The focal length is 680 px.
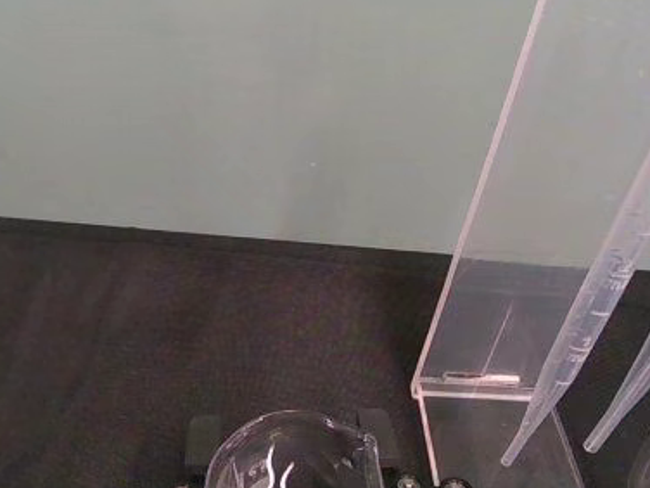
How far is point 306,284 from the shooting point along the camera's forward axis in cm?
28.1

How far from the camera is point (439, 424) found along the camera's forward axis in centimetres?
24.2

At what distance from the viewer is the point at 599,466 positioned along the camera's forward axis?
246 mm

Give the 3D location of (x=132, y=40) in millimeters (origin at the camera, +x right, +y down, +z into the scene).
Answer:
(-153, -162, 521)

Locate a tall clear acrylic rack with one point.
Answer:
(541,218)

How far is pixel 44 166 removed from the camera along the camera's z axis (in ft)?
2.003

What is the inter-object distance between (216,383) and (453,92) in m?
0.389

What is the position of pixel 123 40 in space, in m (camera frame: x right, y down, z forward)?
(-0.160, -0.162, 0.521)

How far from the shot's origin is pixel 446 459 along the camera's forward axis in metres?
0.234

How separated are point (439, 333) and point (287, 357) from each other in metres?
0.056

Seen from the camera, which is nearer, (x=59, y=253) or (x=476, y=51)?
(x=59, y=253)

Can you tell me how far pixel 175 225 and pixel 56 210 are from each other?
11.8 cm

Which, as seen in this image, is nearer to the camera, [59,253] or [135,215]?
[59,253]

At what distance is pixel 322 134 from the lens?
23.20 inches

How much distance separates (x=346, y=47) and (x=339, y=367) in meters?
0.339

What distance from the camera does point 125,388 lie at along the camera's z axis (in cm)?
23.3

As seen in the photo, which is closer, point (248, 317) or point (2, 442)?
point (2, 442)

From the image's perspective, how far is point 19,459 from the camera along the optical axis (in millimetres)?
208
